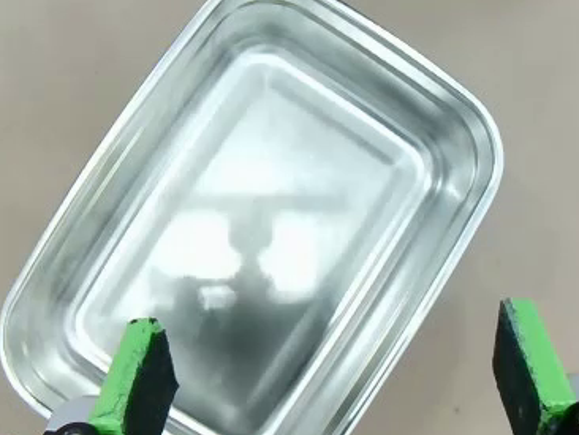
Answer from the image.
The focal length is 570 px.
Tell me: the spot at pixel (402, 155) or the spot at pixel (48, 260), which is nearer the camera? The spot at pixel (48, 260).
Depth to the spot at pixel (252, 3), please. ~21.9 centimetres.
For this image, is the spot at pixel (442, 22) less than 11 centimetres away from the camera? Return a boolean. False
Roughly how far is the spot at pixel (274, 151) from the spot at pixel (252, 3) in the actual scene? ~6.5 centimetres.
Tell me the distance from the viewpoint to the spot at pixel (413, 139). ~25.4 centimetres.
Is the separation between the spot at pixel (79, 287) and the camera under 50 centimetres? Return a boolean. True
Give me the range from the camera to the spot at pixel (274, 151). ~25.2 centimetres.
